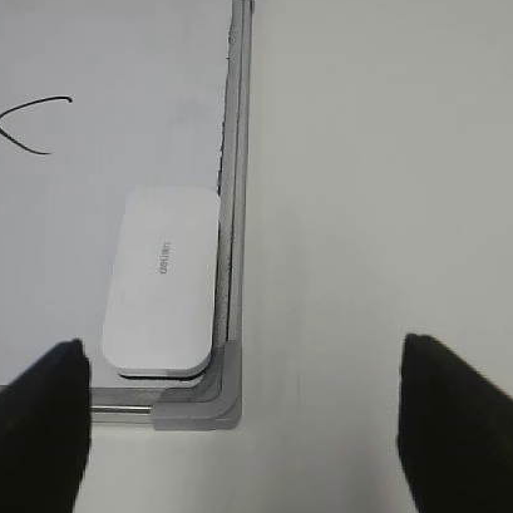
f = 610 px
The vertical component of the grey corner cap at (x=208, y=405)'s offset from the gripper axis, in the wrist image, is fourteen centimetres down.
To be level with the grey corner cap at (x=208, y=405), the gripper must still advance seventeen centimetres.
Measured against the claw, the grey corner cap at (x=208, y=405) lies left.
